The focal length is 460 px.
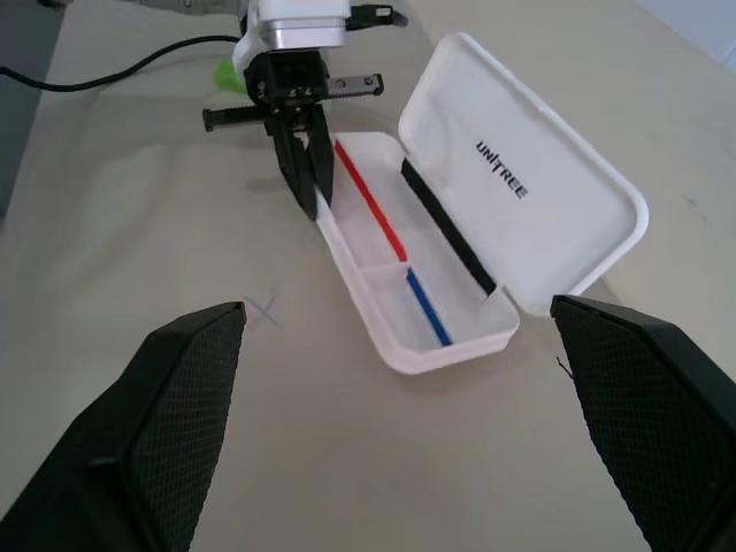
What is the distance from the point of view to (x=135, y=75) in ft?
1.22

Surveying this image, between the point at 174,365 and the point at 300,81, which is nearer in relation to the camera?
the point at 174,365

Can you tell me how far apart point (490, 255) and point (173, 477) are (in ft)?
0.79

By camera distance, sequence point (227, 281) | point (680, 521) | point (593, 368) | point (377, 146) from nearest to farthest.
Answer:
point (680, 521) < point (593, 368) < point (227, 281) < point (377, 146)

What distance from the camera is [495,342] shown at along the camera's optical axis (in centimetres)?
24.1

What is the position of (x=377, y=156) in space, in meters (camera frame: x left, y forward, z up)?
(-0.012, 0.352, 0.093)

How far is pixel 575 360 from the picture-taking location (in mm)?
94

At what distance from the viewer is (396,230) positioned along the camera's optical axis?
0.31 meters

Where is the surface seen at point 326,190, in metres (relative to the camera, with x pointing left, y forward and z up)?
(0.023, 0.286, 0.054)

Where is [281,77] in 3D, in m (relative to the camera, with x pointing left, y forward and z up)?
(0.048, 0.264, 0.116)

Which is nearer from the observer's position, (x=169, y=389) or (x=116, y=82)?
(x=169, y=389)

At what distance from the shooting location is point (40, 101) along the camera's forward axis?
0.34 meters

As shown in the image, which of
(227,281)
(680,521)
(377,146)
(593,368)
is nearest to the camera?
(680,521)

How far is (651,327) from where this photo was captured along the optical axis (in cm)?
7.4

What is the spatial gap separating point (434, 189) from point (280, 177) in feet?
0.36

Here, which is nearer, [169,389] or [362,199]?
[169,389]

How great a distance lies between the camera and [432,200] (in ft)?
1.04

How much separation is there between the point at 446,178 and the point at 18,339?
0.860 feet

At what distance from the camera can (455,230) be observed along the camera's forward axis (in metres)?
0.30

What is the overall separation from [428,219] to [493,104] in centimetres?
8.5

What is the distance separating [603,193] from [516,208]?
0.166 feet

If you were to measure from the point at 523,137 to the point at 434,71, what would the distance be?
9.2cm

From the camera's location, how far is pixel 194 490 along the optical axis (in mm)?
72
